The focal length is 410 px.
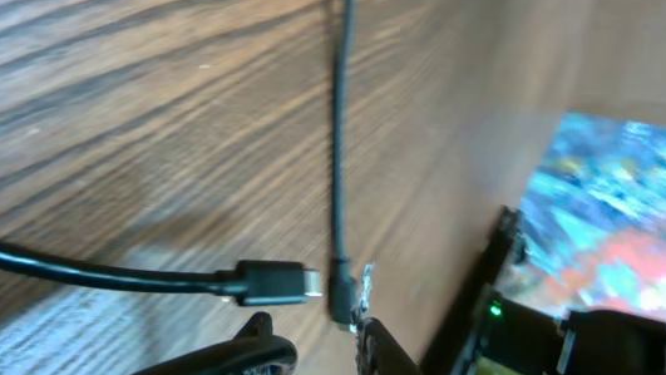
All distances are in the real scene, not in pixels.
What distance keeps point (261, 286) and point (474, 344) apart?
32.3cm

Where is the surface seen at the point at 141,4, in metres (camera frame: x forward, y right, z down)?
(0.084, -0.040, -0.038)

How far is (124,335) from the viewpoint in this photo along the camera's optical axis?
0.333 ft

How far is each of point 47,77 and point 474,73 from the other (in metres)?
0.25

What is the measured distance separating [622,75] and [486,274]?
518 millimetres

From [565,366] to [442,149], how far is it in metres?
0.22

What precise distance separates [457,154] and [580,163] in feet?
2.24

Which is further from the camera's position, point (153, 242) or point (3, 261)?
point (153, 242)

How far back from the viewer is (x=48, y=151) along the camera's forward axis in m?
0.08

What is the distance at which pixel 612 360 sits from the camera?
1.050ft

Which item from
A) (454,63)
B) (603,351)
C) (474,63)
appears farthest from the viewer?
(603,351)

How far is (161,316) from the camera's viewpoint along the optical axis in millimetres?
109

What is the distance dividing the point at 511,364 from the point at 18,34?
40.4cm

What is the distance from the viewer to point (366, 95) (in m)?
0.17

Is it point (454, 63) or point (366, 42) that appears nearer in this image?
point (366, 42)

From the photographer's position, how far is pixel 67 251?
8.4 cm

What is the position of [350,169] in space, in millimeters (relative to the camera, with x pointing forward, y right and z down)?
(173, 7, -7)

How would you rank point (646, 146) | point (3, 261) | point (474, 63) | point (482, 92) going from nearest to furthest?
point (3, 261) < point (474, 63) < point (482, 92) < point (646, 146)

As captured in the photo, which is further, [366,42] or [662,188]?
[662,188]

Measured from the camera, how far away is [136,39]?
3.33 inches

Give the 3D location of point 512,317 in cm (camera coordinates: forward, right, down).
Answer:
(37.8, 16.5, 12.0)

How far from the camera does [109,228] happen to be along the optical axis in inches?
3.56

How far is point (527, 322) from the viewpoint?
14.61 inches
